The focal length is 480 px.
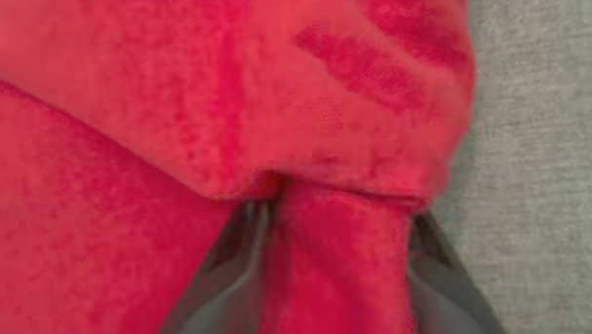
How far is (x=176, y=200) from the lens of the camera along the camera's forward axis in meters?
0.101

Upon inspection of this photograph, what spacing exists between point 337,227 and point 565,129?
0.172ft

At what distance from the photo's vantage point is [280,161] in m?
0.084

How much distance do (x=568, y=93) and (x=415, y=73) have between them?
0.124ft

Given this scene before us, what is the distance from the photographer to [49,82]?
94mm

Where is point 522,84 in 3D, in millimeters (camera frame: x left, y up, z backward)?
(-50, 18, -103)

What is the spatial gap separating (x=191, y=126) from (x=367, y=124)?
0.033m

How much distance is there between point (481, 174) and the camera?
0.325 feet

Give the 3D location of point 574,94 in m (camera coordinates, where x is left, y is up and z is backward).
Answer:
(-0.059, 0.015, -0.099)

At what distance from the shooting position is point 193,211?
0.330ft

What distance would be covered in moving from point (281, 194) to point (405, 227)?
0.025 m

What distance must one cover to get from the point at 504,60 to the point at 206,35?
66 millimetres

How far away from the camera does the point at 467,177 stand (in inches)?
3.93

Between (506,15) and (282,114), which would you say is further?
(506,15)

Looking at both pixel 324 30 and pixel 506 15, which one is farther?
pixel 506 15

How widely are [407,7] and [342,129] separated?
2.7cm

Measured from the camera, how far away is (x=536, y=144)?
0.320ft

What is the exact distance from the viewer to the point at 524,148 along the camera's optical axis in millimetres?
98

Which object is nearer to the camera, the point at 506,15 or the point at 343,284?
the point at 343,284

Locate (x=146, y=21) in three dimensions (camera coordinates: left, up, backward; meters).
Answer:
(0.028, 0.028, -0.092)

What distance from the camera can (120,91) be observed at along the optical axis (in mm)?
93
